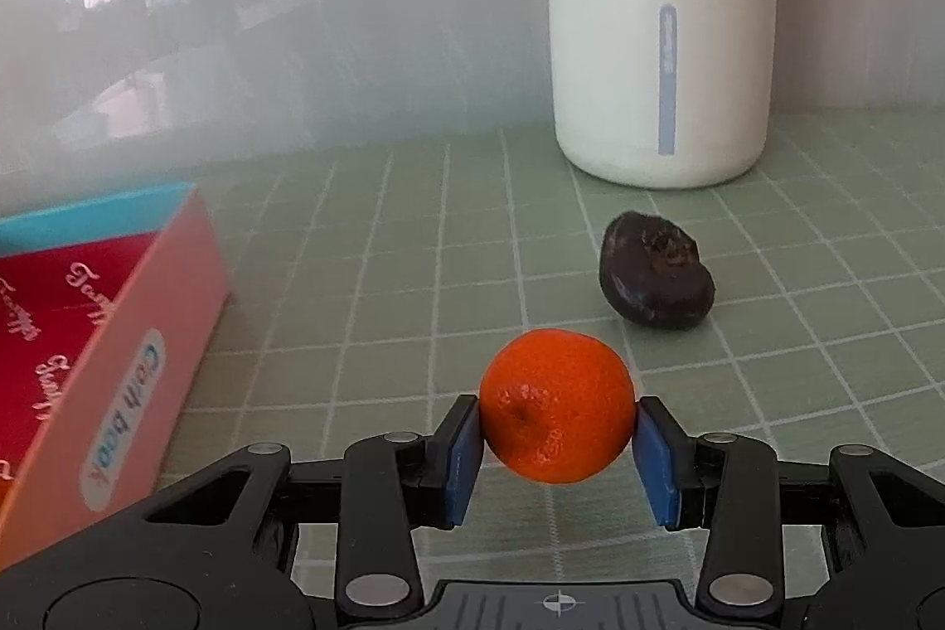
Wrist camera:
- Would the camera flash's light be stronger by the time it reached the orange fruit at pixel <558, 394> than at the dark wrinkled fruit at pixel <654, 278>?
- yes
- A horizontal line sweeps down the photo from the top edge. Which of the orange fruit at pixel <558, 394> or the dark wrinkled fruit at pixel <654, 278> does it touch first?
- the dark wrinkled fruit
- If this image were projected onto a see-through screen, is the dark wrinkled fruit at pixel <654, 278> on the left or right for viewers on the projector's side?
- right
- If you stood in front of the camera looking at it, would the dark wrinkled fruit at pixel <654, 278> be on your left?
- yes
